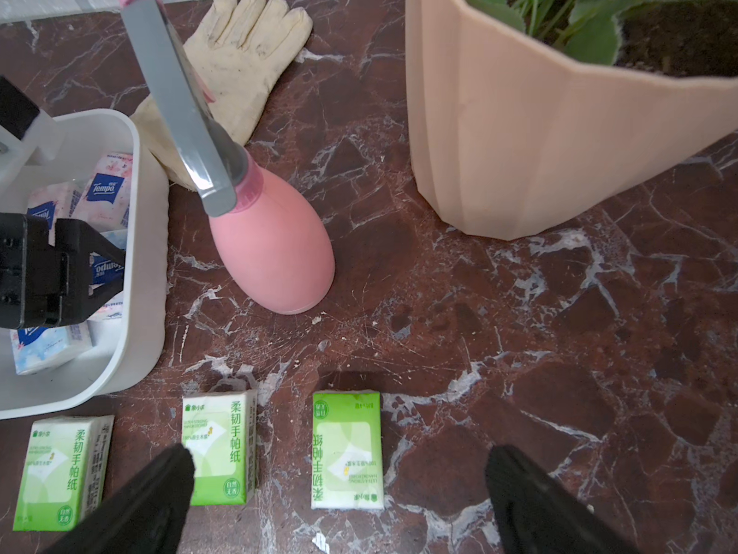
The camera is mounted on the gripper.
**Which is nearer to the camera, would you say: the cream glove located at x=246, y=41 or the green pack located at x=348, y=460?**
The green pack.

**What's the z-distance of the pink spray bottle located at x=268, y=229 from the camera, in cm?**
18.0 centimeters.

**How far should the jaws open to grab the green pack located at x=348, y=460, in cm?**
5.0 centimeters.

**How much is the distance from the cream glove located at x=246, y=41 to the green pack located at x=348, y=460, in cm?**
43.0 centimeters.

